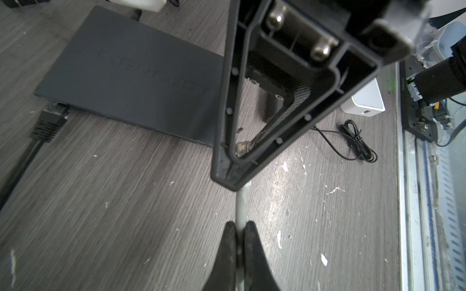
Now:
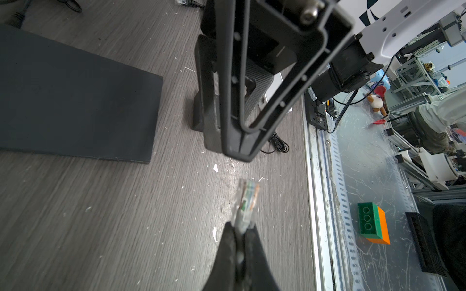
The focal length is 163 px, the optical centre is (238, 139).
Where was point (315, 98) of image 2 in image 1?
[419, 98]
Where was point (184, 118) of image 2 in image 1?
[256, 109]
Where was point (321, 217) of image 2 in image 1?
[416, 257]
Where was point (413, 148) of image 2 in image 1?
out of view
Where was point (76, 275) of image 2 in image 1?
[158, 239]
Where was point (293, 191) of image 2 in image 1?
[377, 212]
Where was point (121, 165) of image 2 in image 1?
[199, 148]
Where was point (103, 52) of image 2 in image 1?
[192, 41]
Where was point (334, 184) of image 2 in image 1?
[440, 217]
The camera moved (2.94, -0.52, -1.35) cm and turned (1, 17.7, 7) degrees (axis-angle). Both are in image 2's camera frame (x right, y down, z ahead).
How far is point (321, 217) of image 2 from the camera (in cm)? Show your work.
Same point in image 1: (416, 257)
Lens distortion: small, but non-square pixels can throw off triangulation
Depth ≈ 30.6 cm
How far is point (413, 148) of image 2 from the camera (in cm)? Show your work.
Same point in image 1: out of view, so can't triangulate
Depth ≈ 74.3 cm
